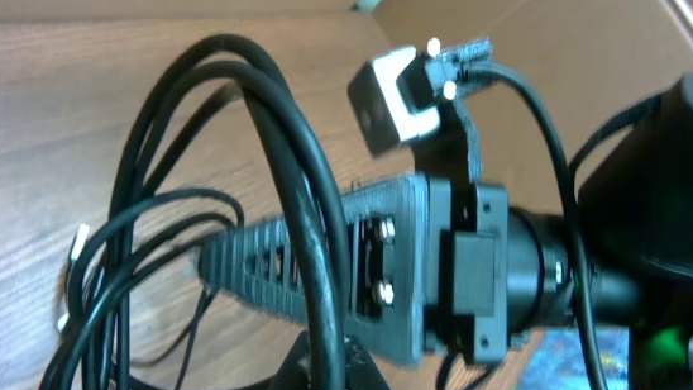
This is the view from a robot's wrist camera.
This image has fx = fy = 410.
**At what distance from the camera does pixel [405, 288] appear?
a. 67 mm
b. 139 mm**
b. 139 mm

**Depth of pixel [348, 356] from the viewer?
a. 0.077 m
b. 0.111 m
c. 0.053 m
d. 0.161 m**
a. 0.077 m

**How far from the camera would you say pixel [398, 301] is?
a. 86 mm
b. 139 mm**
b. 139 mm

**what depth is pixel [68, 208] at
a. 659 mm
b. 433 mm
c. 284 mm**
b. 433 mm

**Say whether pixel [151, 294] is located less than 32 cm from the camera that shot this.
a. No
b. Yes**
a. No

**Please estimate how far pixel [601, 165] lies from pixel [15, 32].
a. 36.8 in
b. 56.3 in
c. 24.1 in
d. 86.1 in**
c. 24.1 in

